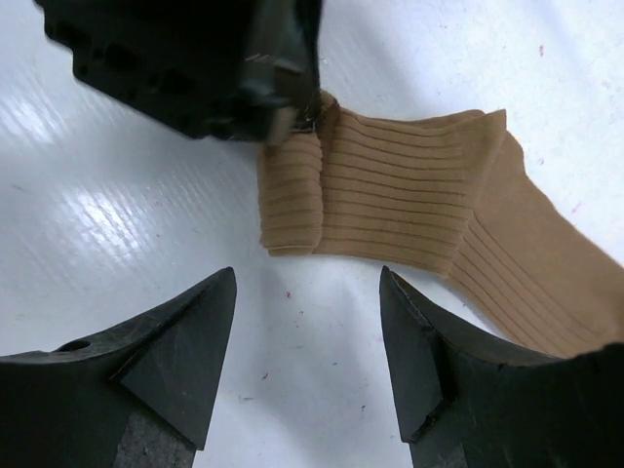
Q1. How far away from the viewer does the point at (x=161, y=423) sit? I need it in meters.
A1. 0.081 meters

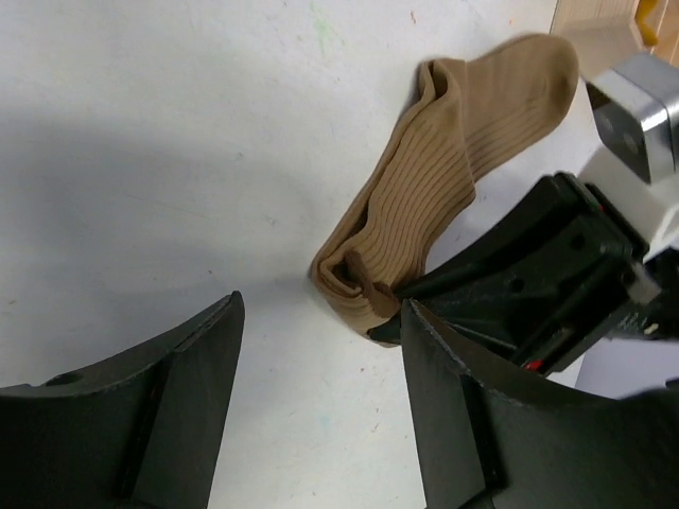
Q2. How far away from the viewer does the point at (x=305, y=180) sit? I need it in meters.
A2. 0.192 meters

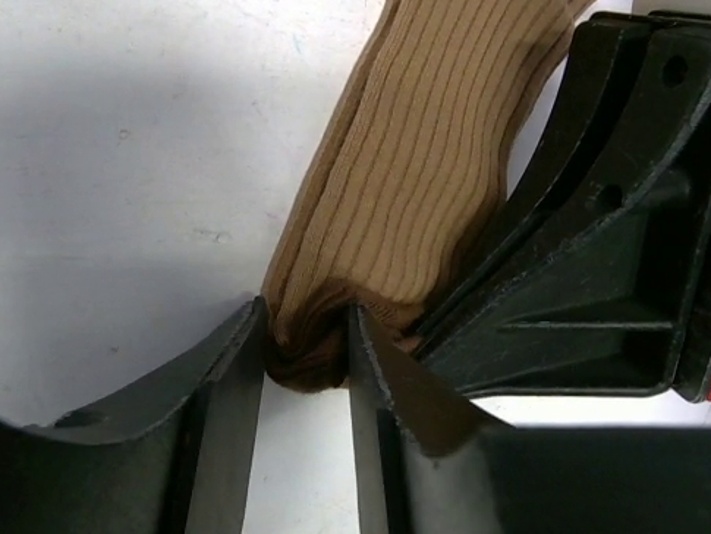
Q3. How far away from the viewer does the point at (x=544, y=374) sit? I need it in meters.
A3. 0.179 meters

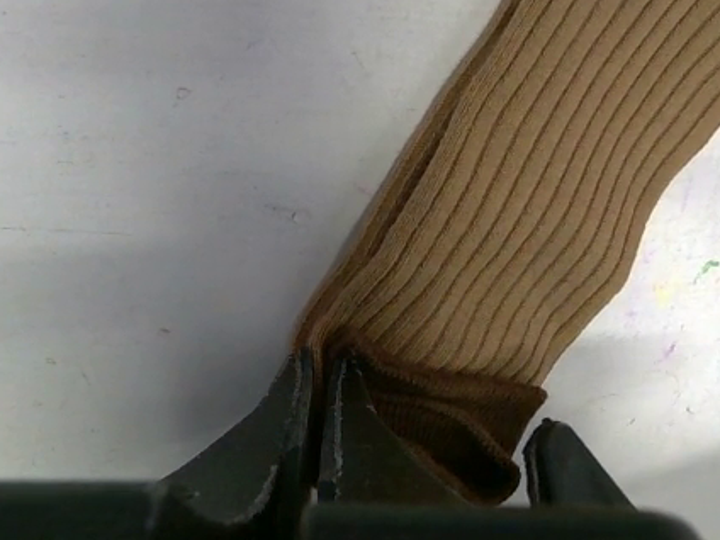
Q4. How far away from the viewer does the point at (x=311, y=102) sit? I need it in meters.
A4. 0.130 meters

